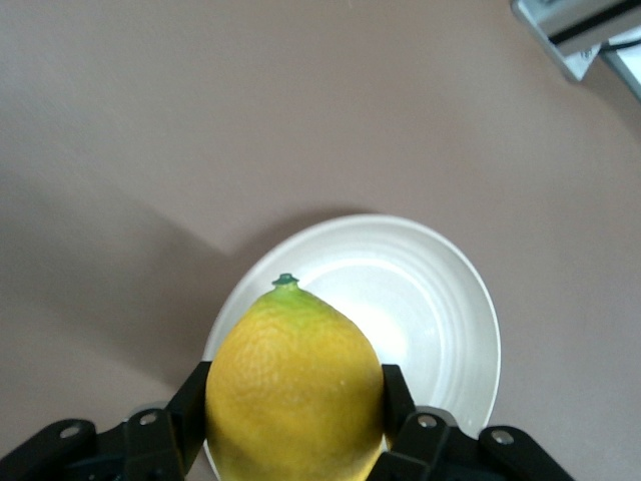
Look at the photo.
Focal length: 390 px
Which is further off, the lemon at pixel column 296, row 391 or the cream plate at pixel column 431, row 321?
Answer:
The cream plate.
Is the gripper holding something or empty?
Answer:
Holding something
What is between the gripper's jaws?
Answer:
A yellow lemon is between the black gripper jaws.
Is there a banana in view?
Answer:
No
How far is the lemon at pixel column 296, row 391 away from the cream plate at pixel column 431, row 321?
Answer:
~17.1 cm.
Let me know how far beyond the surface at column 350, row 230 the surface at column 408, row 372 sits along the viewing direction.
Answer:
~3.7 cm.
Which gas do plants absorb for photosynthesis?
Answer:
Carbon dioxide
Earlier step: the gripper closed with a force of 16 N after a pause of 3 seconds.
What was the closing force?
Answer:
The closing force was 16 N.
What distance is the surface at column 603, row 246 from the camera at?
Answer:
~33.3 cm.
